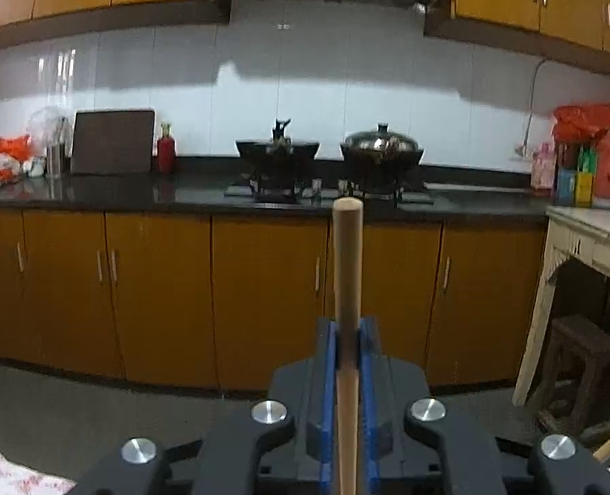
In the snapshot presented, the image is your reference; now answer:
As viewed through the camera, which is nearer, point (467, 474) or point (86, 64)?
point (467, 474)

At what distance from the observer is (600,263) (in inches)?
38.93

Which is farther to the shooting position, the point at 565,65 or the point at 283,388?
the point at 565,65

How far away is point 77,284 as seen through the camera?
1380 mm

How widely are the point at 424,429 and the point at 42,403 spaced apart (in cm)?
174.6

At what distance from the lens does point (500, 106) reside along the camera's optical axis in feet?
5.812

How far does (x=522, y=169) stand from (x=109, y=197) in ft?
6.019

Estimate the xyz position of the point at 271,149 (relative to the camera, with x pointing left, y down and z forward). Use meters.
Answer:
(0.118, -0.334, 1.411)

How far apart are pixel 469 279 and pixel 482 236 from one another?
0.161 m

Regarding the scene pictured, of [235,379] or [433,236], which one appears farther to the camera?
[235,379]

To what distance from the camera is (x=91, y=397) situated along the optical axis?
1.437 m

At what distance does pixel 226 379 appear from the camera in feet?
4.928

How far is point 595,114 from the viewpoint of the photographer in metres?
1.616

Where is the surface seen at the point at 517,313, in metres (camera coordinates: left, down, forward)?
(-0.801, 0.260, 1.439)

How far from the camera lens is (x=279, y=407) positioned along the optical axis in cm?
8.0

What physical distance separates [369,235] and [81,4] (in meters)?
1.444

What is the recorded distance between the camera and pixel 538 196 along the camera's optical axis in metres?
1.687
